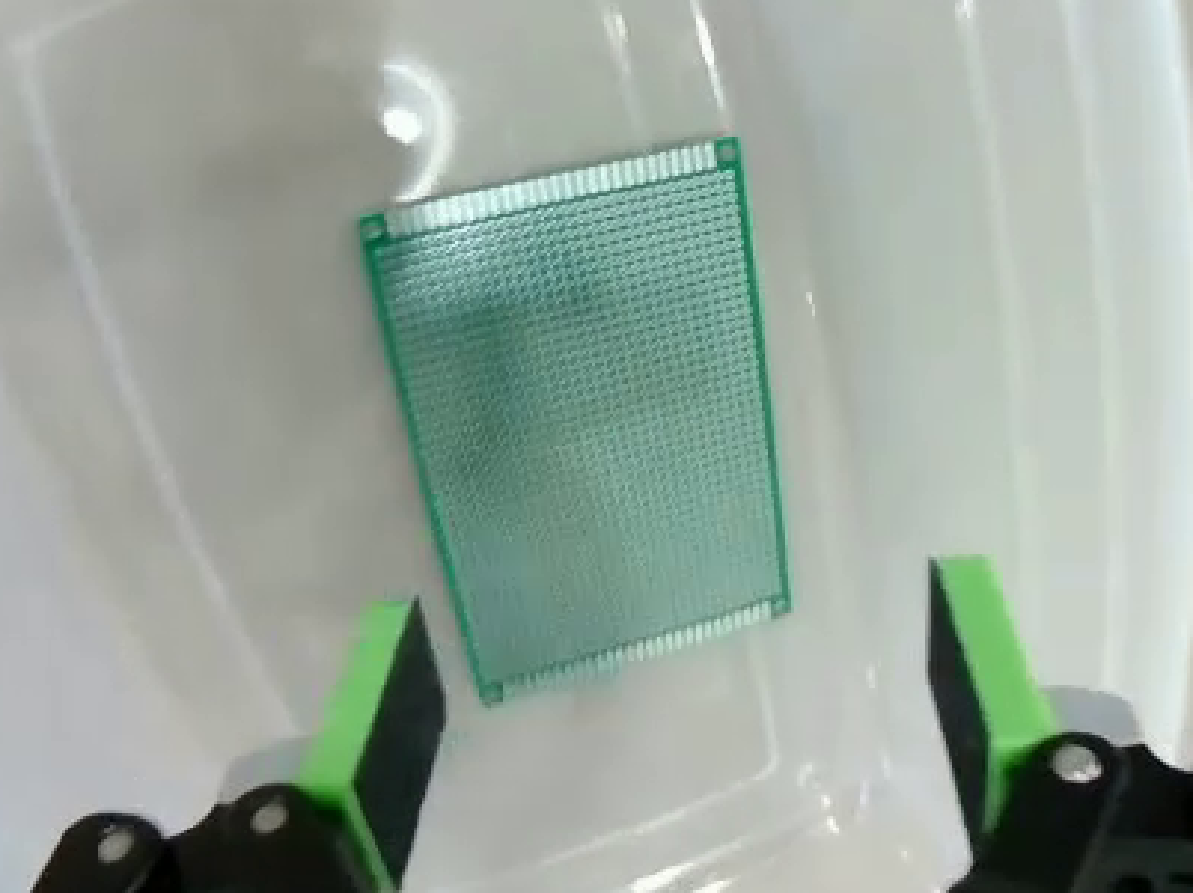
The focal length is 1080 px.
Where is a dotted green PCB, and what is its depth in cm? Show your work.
Position in the image: (569, 317)
Opposite edges: (414, 461), (767, 386)
Span in pixels = sqrt((767 - 414)**2 + (461 - 386)**2) = 361 px
True span ~ 8.1 cm
Distance = focal length * true span / span in pixels = 1080 * 8.1 / 361 = 24.2 cm
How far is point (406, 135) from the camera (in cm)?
20.9
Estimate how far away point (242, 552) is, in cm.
22.3
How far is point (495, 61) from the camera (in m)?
0.209
